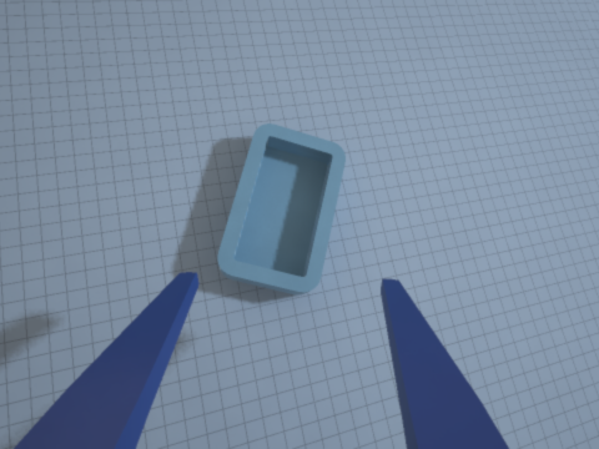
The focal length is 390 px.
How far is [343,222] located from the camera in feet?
0.767

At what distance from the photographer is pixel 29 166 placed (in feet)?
0.702

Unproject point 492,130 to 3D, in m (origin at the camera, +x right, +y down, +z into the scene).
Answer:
(0.139, -0.067, 0.270)

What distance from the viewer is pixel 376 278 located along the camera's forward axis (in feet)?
0.748

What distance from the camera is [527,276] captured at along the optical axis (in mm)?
244

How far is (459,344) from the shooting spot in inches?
8.87

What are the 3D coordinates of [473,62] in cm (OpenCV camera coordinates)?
(13.1, -12.1, 28.4)

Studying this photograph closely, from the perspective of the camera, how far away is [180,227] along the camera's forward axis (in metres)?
0.218

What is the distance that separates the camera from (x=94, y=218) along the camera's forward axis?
0.695 feet

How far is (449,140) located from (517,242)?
8.2 centimetres

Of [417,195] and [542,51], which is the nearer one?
[417,195]

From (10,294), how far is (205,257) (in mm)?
92

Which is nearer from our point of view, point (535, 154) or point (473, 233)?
point (473, 233)

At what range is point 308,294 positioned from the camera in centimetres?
21.9

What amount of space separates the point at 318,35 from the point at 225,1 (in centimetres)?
6.5

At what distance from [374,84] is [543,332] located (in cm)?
19.5

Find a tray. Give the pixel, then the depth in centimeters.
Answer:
(282, 211), 22.6 centimeters
